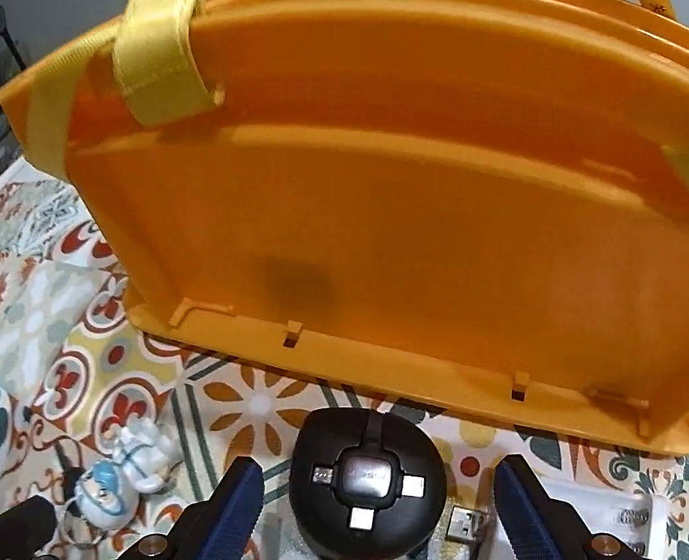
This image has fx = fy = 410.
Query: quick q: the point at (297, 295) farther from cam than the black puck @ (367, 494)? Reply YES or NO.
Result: YES
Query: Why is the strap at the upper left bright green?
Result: The strap isn't green; it is yellow.
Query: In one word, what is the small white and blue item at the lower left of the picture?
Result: Figurine
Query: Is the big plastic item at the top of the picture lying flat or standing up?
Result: It is standing up on the patterned cloth.
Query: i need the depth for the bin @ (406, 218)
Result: 3.9 inches
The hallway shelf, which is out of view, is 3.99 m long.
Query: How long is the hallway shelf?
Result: 3.99 m
